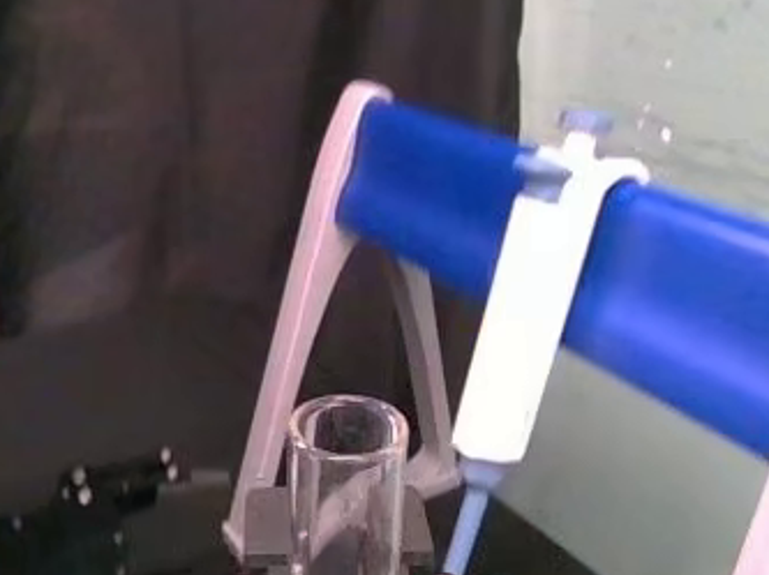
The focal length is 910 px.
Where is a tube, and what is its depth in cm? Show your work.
Pixel: (349, 439)
Endpoints: (290, 548), (399, 549)
Apparent span = sqrt((399 - 290)**2 + (549 - 548)**2) = 109 px
Physical span ~ 1.7 cm
Distance from the camera = focal length * physical span / apparent span = 910 * 1.7 / 109 = 14.2 cm
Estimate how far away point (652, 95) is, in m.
0.782
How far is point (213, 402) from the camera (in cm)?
71.1
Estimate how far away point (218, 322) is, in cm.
84.6
